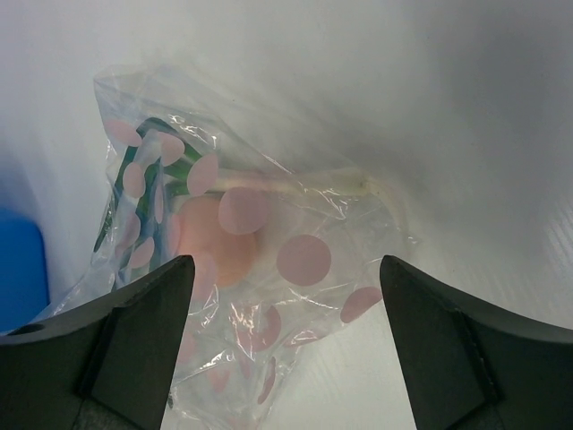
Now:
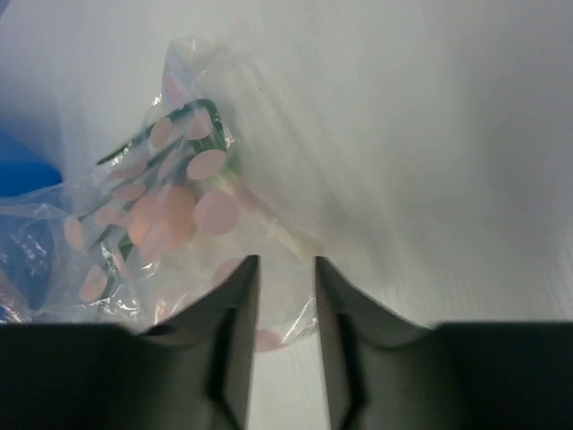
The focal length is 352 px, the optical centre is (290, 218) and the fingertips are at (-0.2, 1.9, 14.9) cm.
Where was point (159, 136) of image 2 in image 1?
[134, 182]
